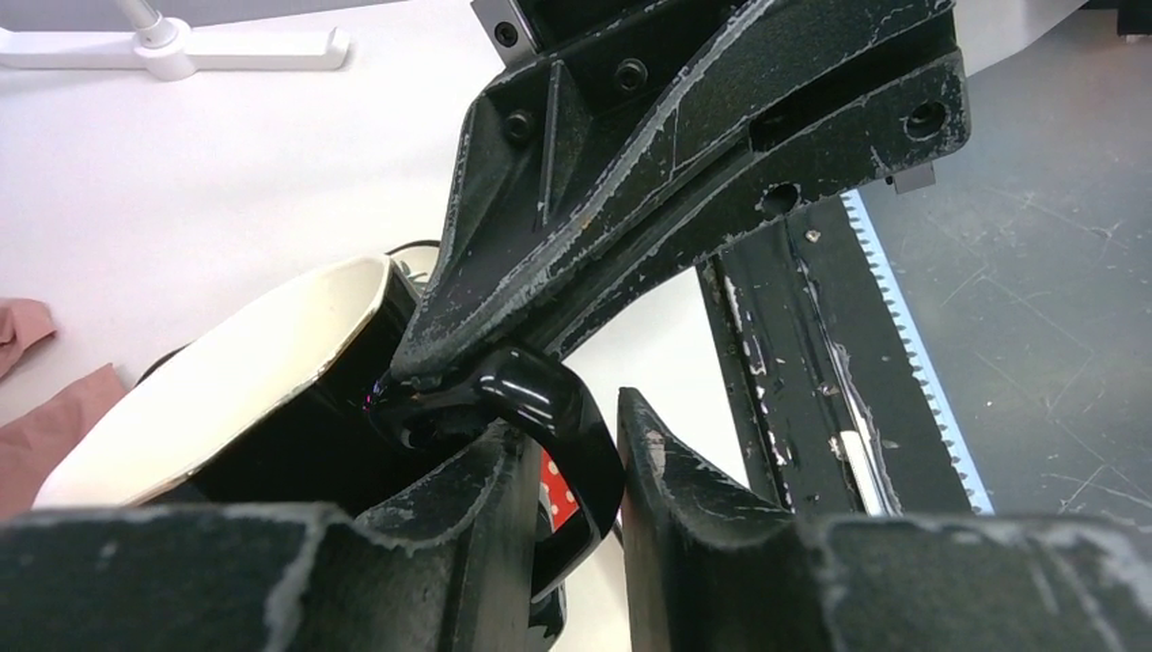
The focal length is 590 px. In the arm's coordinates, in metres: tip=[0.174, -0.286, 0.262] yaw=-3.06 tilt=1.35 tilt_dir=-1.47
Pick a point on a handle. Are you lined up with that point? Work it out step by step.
Handle: pixel (522, 386)
Where the gripper would land if lowered straight down: (577, 401)
Gap right in the image: about -0.005 m
Gap up in the image: about -0.014 m, after correcting for the viewing angle (in raw pixels, the point is above the landing spot)
Image right, in the arm's axes = (cos(yaw), sin(yaw)) = (cos(-3.06), sin(-3.06)) = (-0.997, -0.082)
Image up, in the arm's axes = (-sin(yaw), cos(yaw)) = (0.082, -0.997)
Move = gap right * image right + gap up * image up = -0.005 * (-0.997, -0.082) + (-0.014) * (0.082, -0.997) = (0.004, 0.014) m
Goal = tip + move = (0.174, -0.286) + (0.004, 0.014) = (0.178, -0.272) m
Distance to move = sqrt(0.004^2 + 0.014^2) = 0.015 m
Lined up (within 0.02 m)? 0.015 < 0.02, so yes
